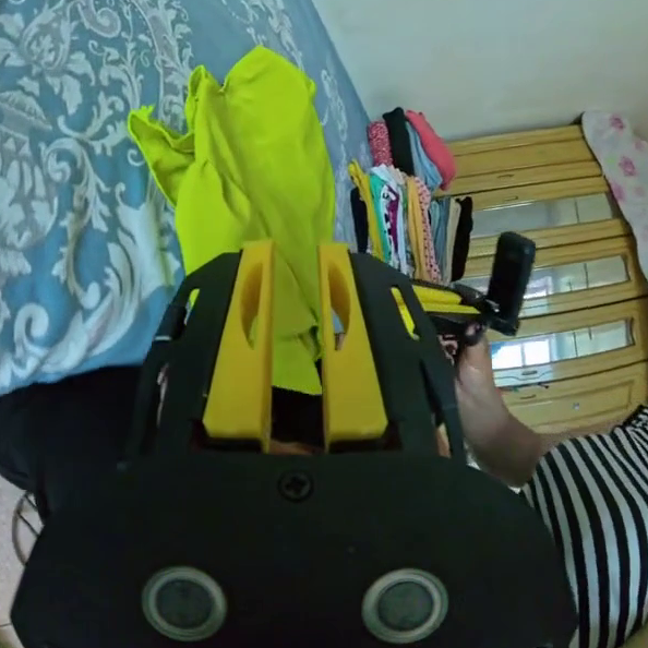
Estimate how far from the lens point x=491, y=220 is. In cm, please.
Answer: About 153.9 cm.
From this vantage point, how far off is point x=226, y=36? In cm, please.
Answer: About 26.1 cm.
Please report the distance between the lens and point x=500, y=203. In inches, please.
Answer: About 58.3 in.
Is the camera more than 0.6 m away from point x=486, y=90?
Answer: Yes.
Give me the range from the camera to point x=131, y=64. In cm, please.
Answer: About 15.3 cm.
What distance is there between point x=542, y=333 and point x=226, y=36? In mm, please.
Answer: About 1924 mm.
